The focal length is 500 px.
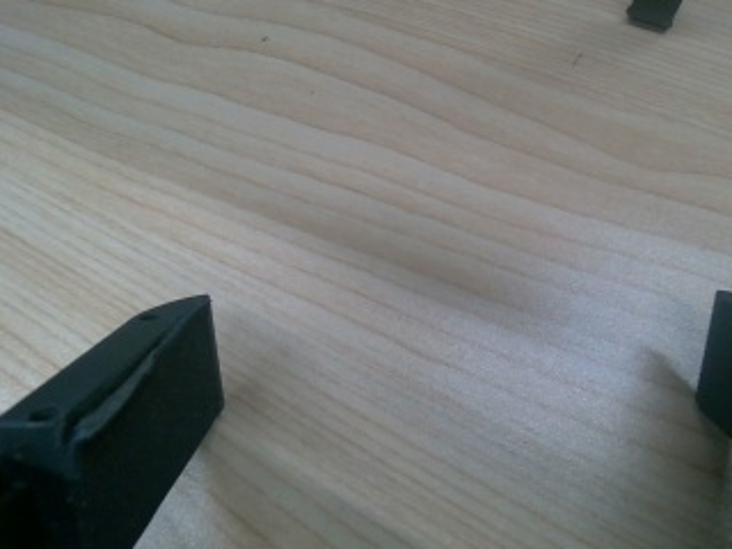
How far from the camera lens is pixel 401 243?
0.474 ft

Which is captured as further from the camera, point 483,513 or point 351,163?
point 351,163

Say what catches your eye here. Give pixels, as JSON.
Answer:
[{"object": "stand leg", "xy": [655, 10]}]

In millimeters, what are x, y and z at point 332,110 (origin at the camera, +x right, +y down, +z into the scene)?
(-11, -56, 171)

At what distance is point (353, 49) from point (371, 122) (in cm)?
3.8

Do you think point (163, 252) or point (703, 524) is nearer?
point (703, 524)

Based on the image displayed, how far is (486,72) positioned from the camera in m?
0.176

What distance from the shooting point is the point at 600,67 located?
0.173m

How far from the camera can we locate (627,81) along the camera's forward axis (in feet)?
0.555

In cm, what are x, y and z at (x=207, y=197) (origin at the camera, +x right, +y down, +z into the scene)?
(-4.8, -2.4, 15.7)

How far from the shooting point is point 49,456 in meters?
0.058

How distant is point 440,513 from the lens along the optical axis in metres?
0.110

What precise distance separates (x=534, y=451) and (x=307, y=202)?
9.4 centimetres

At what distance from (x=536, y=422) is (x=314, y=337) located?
6.0 centimetres

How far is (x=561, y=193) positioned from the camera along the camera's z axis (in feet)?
0.487

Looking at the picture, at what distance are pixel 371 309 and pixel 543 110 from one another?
0.305 feet

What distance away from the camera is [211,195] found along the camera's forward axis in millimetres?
158

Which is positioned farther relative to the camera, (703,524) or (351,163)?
(351,163)
